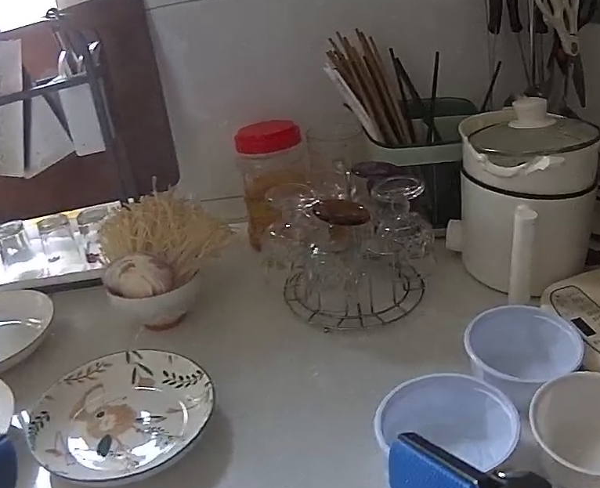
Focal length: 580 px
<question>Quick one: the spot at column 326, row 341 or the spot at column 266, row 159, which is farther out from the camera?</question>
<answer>the spot at column 266, row 159</answer>
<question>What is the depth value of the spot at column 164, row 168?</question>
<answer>79.2 centimetres</answer>
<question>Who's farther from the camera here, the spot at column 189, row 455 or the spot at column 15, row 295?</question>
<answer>the spot at column 15, row 295</answer>
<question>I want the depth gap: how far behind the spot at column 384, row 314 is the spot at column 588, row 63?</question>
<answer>14.7 centimetres</answer>
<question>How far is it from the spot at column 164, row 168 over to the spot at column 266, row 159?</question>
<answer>14.7 centimetres</answer>
